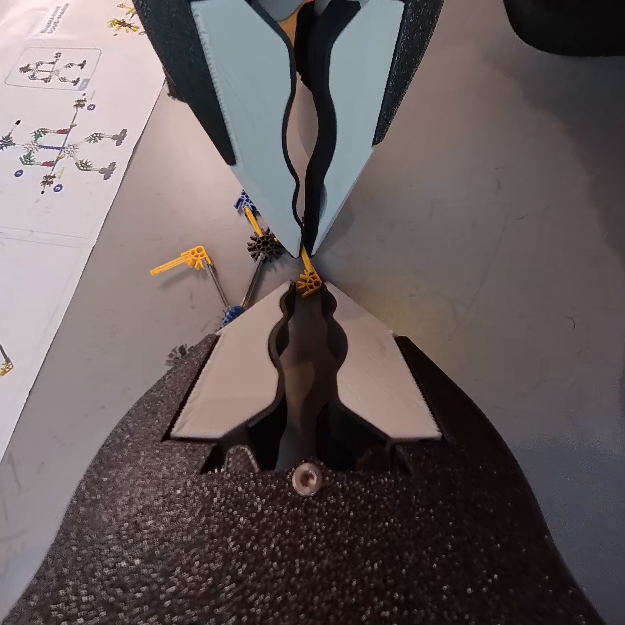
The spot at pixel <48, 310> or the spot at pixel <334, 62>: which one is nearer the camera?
The spot at pixel <334, 62>.
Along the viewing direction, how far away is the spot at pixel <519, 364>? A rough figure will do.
5 inches.
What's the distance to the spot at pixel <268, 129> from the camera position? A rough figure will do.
4 inches.
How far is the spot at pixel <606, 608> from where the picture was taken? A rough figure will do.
4 inches.
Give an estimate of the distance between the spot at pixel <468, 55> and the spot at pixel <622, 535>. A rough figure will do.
12 inches.
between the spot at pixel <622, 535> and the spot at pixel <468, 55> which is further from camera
The spot at pixel <468, 55>.
